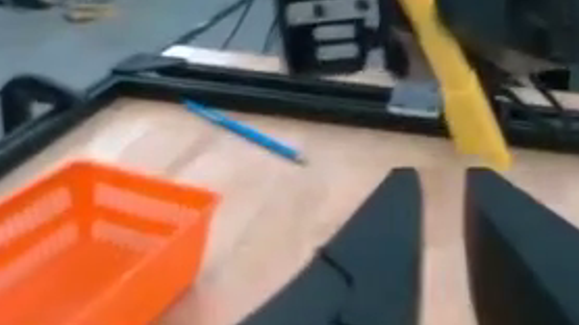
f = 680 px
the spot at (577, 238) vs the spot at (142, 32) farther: the spot at (142, 32)
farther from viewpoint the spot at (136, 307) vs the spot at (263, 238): the spot at (263, 238)
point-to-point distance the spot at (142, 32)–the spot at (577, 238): 393.8 cm
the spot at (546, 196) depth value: 54.8 cm
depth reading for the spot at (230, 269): 46.3 cm
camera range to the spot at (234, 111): 70.3 cm
